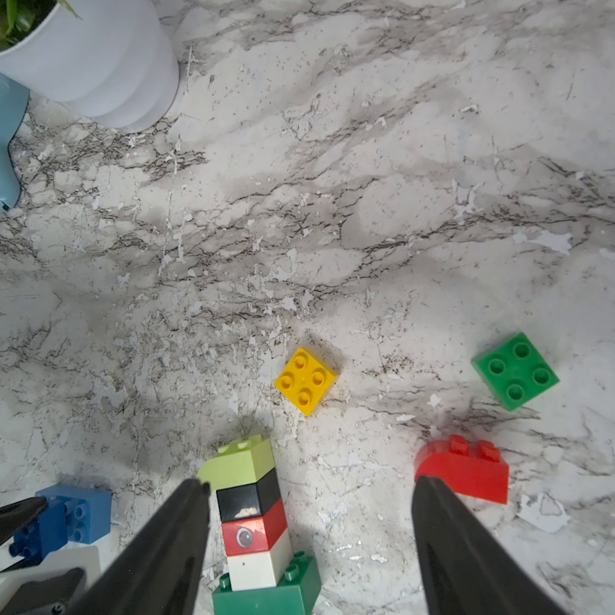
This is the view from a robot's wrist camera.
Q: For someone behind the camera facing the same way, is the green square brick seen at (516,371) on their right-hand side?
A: Yes.
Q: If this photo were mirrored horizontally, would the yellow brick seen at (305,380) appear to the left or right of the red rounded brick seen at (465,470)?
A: Right.
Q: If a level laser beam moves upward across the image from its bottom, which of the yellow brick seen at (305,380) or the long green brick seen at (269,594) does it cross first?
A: The long green brick.
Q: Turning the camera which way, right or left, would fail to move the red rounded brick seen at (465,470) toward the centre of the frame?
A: Left.
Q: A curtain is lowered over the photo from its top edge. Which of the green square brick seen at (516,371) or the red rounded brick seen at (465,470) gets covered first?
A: The green square brick.
